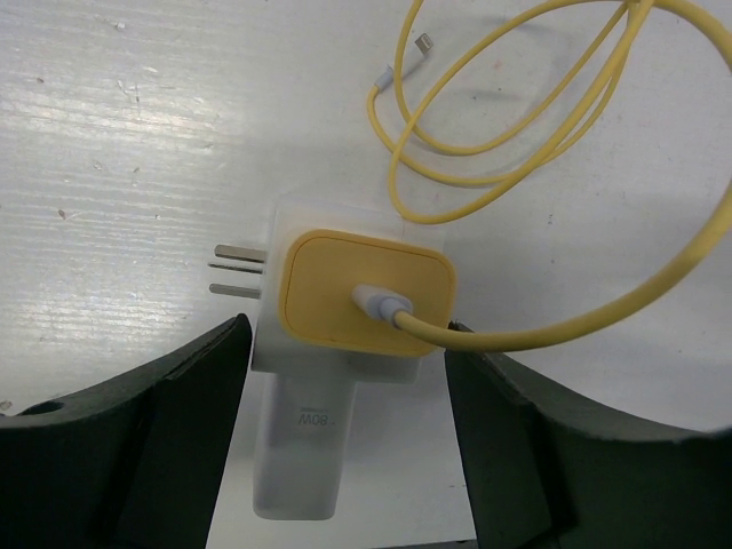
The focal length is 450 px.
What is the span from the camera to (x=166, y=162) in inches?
7.26

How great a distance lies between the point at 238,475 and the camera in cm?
21.2

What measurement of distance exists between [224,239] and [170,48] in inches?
3.12

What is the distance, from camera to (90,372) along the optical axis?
19.1cm

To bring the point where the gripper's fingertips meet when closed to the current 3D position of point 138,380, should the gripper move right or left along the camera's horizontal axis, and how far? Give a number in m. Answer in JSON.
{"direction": "left", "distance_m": 0.040}

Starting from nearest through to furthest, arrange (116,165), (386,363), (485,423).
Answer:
(485,423) → (386,363) → (116,165)

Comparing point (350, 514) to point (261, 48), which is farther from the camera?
point (350, 514)

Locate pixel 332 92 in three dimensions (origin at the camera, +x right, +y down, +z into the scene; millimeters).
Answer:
(-14, -81, 195)

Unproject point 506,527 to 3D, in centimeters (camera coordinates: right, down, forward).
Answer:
(2.8, 5.0, 8.8)

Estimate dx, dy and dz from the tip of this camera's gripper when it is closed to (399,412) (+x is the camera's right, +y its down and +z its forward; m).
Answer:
(0.024, 0.050, 0.076)

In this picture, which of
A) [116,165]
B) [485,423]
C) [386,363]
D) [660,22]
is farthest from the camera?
[660,22]

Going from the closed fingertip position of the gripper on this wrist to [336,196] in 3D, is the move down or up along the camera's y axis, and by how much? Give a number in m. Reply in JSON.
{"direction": "up", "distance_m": 0.054}

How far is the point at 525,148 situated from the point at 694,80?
4.11 inches

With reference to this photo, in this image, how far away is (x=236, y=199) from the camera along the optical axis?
19.3 centimetres

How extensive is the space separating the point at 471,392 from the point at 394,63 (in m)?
0.15

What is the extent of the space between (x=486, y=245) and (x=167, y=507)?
0.18 meters

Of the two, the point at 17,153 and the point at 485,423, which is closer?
the point at 485,423

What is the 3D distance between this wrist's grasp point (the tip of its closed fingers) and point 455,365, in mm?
37

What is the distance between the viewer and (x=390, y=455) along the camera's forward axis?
0.748 ft

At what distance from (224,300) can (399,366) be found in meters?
0.09

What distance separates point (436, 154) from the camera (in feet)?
0.69

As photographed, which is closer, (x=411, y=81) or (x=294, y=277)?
(x=294, y=277)

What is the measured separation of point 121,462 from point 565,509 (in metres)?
0.07

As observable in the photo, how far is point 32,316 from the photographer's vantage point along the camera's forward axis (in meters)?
0.18

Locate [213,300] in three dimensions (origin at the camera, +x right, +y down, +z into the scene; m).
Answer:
(-0.067, 0.010, 0.197)

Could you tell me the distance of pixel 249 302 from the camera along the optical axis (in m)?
0.20

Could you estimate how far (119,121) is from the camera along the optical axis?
7.03 inches
